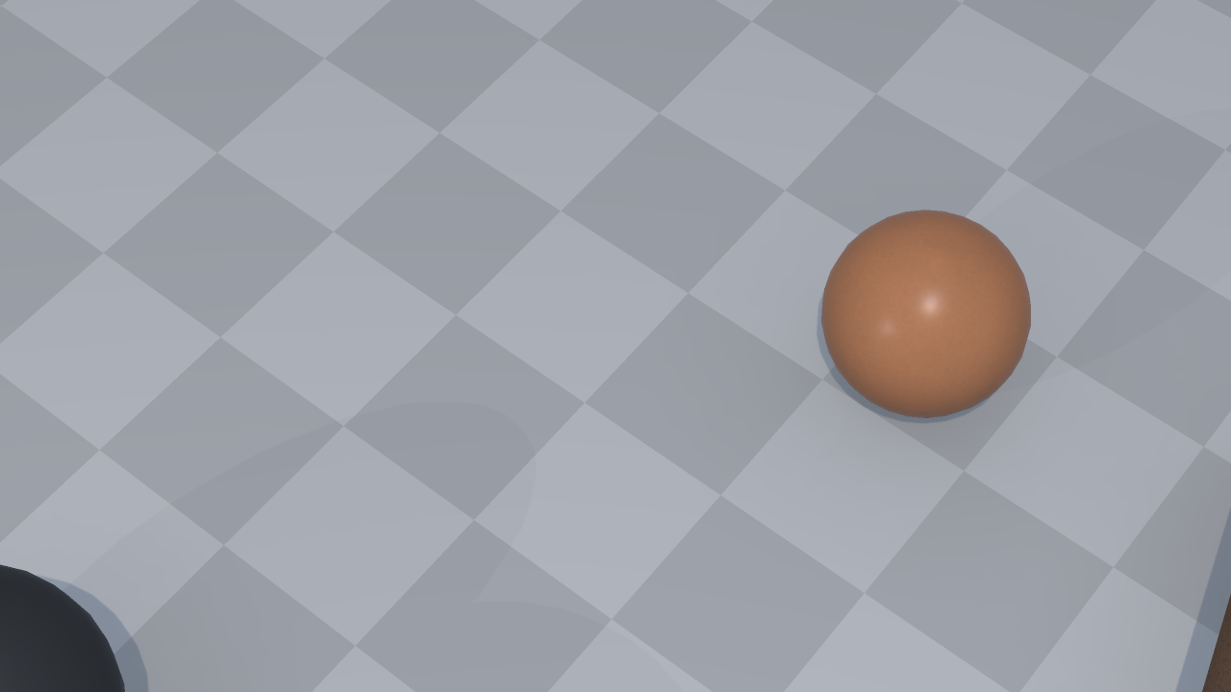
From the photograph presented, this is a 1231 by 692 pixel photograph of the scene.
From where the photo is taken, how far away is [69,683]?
1.230ft

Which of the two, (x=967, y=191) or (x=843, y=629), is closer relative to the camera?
(x=843, y=629)

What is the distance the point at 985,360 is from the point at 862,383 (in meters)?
0.03

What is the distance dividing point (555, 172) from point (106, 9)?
120 millimetres

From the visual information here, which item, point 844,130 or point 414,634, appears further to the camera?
point 844,130

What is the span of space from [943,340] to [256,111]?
176 millimetres

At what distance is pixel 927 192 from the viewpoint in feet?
1.61

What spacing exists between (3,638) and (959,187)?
0.23 meters

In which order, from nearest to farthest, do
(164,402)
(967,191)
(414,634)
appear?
(414,634)
(164,402)
(967,191)

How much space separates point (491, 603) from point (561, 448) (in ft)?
0.13

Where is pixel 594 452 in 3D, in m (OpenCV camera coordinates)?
(-0.004, 0.022, 0.453)

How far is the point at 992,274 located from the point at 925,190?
65 millimetres

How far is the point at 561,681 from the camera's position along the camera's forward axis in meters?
0.42

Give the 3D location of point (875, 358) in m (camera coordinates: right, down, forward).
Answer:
(0.052, 0.002, 0.431)

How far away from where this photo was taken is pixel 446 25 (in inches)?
20.38

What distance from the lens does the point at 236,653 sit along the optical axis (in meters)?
0.43

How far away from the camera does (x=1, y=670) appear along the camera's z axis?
0.37 meters

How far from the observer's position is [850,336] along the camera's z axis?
434 millimetres

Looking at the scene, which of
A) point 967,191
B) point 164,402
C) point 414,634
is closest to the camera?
point 414,634

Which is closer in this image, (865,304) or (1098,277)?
(865,304)

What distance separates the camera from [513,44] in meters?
0.51

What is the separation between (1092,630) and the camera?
430mm

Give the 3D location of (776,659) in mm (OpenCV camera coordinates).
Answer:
(32, 62, 427)
